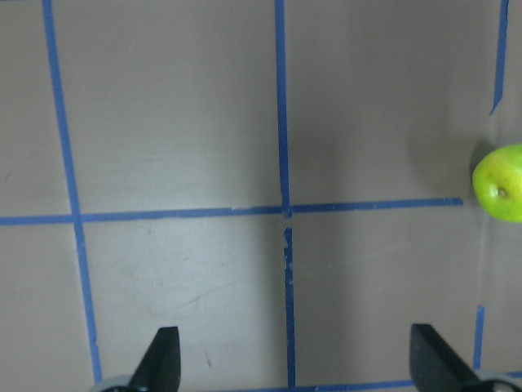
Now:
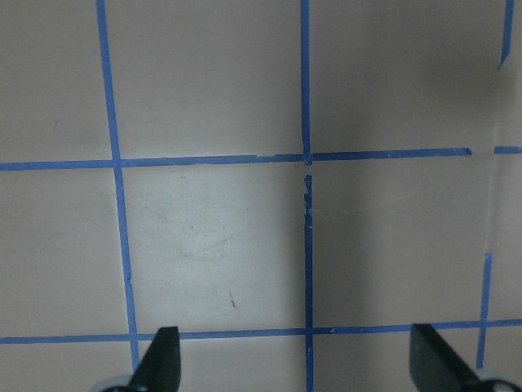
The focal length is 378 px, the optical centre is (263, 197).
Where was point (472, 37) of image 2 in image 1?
[464, 80]
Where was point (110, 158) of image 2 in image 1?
[69, 212]
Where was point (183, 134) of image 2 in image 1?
[150, 186]
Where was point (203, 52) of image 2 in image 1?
[170, 98]
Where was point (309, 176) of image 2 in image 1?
[289, 229]
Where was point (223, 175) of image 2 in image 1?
[194, 229]
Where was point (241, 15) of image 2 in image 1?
[210, 57]
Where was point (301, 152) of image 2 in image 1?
[280, 204]
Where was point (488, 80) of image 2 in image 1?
[481, 126]
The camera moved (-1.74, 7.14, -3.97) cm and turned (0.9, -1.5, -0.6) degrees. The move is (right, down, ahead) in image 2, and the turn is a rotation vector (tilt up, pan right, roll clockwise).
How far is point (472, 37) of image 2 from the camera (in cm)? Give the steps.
In image 1: (464, 80)
Lens distortion: small
With the camera's turn undone = (464, 80) rotated by (-0.9, 1.5, 0.6) degrees = (477, 87)
Parallax in y = 87 - 37 = 50 px
Pixels from centre = 87 - 197 = -110 px
Depth = (focal length × move down - pixels from centre × move ahead) / parallax = (378 × 7.14 - (-110) × (-3.97)) / 50 = (2698.92 - 436.7) / 50 = 2262.22 / 50 = 45.2 cm
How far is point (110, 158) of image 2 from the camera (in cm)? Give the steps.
In image 1: (69, 212)
Lens distortion: small
With the camera's turn undone = (69, 212) rotated by (-0.9, 1.5, 0.6) degrees = (81, 216)
Parallax in y = 216 - 158 = 58 px
Pixels from centre = 216 - 197 = 19 px
Depth = (focal length × move down - pixels from centre × move ahead) / parallax = (378 × 7.14 - 19 × (-3.97)) / 58 = (2698.92 - (-75.43)) / 58 = 2774.35 / 58 = 47.8 cm
